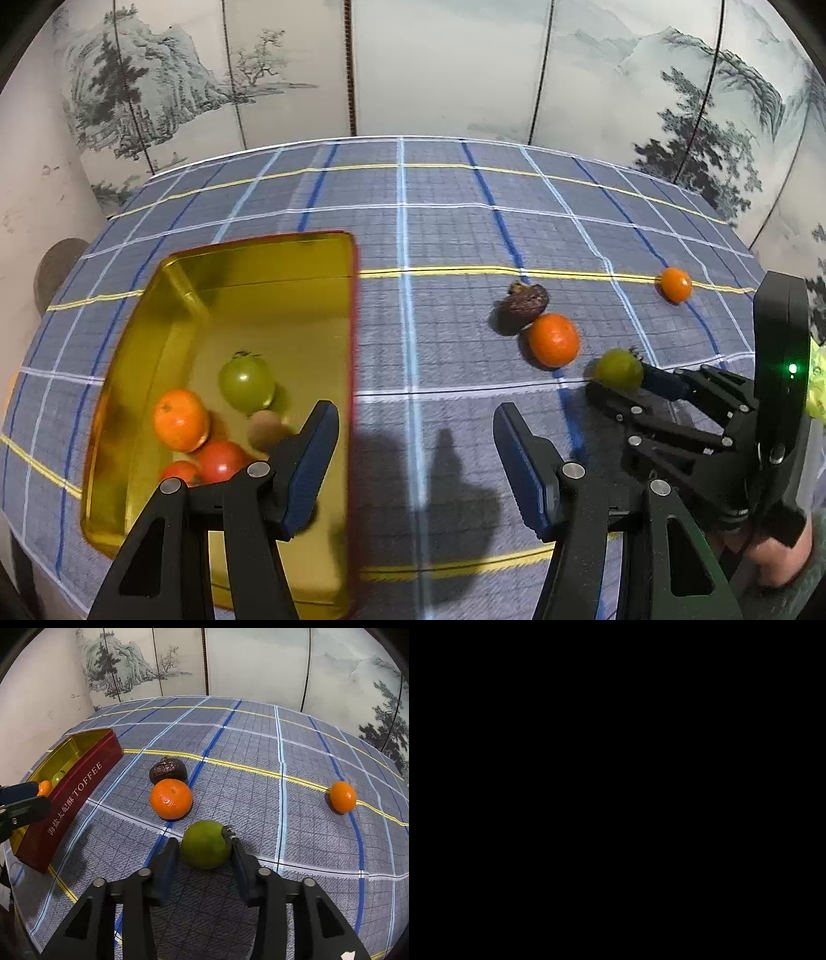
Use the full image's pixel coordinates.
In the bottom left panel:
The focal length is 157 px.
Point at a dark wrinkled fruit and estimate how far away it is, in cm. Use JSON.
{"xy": [168, 771], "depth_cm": 14.5}
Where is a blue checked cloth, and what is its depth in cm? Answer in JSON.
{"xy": [256, 751], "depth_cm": 21.1}
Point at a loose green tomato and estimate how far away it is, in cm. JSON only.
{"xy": [206, 844], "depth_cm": 9.6}
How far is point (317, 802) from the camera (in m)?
0.147
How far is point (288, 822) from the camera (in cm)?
13.6
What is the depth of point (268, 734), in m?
0.244
